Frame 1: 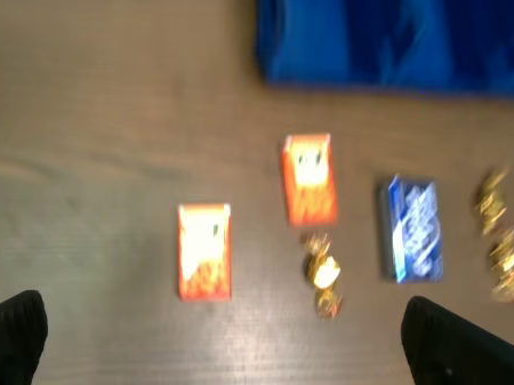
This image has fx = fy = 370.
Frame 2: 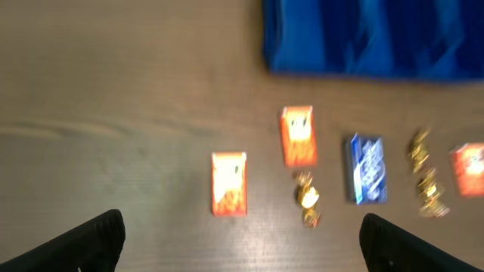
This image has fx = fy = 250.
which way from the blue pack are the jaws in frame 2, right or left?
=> left
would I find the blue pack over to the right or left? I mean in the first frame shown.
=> right
